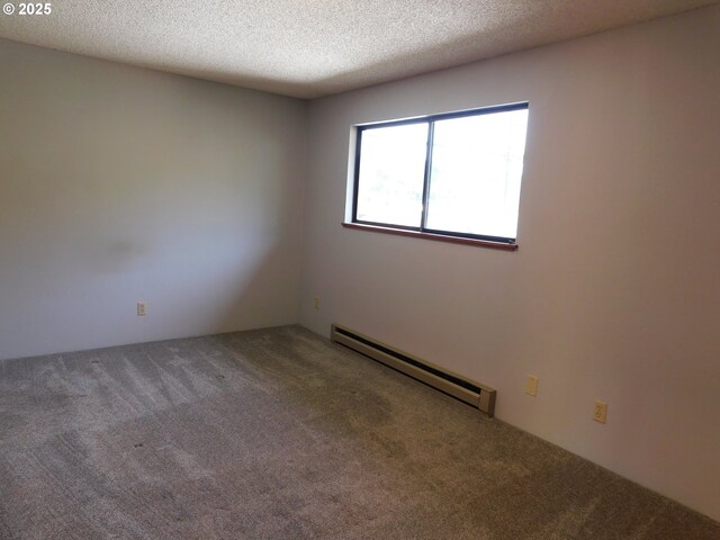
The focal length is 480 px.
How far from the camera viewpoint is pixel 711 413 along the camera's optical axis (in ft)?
7.10

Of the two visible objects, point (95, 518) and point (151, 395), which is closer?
point (95, 518)

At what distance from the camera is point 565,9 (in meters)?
2.26

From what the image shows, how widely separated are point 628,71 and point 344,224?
255 centimetres

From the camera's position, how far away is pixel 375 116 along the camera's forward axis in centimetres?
401

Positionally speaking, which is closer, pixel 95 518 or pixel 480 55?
pixel 95 518

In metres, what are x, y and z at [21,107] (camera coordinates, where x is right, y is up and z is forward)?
(-2.40, 1.15, 3.43)

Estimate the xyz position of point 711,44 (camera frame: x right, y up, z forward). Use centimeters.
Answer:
(154, 99, 212)

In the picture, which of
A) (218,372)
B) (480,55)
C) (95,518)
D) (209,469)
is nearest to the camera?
(95,518)

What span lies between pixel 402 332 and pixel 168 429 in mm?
1861

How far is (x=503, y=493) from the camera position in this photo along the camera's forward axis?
2.26 m

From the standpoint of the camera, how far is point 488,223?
323 cm

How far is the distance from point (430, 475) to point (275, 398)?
122cm

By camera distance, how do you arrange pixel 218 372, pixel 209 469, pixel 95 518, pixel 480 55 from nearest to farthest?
pixel 95 518
pixel 209 469
pixel 480 55
pixel 218 372

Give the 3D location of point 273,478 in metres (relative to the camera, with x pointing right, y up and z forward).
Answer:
(-0.41, -0.98, 2.28)

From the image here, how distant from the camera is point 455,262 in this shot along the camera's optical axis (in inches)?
132

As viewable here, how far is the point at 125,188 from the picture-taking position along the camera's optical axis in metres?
3.92

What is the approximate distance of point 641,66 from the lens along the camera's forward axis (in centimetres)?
236

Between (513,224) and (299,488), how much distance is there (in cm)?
199

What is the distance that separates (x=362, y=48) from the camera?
3.05 meters

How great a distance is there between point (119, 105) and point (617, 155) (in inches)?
140

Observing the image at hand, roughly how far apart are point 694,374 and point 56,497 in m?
2.85

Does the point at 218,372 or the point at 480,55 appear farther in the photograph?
the point at 218,372
